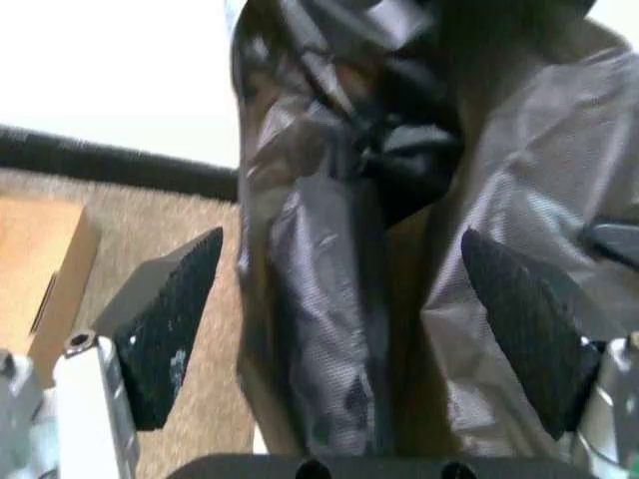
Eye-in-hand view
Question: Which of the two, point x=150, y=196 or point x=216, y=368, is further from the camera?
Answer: Point x=150, y=196

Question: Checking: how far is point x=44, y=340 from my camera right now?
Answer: 0.30 meters

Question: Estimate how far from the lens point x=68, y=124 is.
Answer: 0.39 meters

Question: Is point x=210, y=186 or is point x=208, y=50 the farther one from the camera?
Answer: Point x=210, y=186

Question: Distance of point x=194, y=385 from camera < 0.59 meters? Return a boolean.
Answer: True

